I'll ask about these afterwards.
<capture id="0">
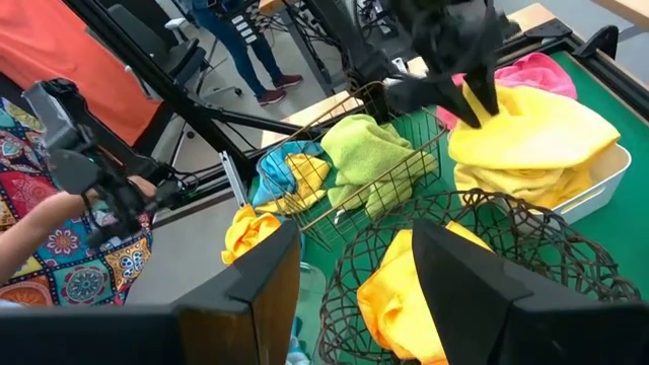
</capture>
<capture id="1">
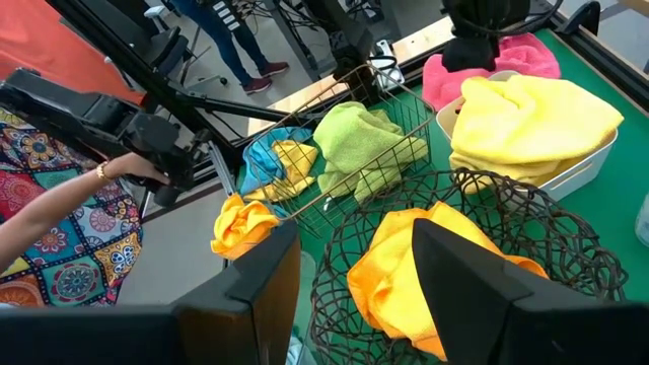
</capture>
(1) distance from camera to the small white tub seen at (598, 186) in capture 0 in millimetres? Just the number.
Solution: 370
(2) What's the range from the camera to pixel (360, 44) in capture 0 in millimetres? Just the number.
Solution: 627
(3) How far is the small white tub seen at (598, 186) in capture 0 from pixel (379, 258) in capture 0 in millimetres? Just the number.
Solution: 281
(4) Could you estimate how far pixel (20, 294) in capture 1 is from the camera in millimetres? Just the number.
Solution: 1786
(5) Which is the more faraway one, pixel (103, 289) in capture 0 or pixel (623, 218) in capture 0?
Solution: pixel (103, 289) in capture 0
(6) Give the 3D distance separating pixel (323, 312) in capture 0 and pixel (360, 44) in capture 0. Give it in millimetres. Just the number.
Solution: 486
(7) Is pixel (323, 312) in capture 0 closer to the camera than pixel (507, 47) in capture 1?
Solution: Yes
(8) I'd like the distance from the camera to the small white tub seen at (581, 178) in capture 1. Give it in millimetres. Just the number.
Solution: 418
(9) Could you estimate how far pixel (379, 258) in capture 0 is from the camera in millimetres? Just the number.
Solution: 490
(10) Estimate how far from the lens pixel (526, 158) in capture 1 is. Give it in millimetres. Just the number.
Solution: 394
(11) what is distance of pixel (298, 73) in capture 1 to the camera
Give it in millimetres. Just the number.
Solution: 2555
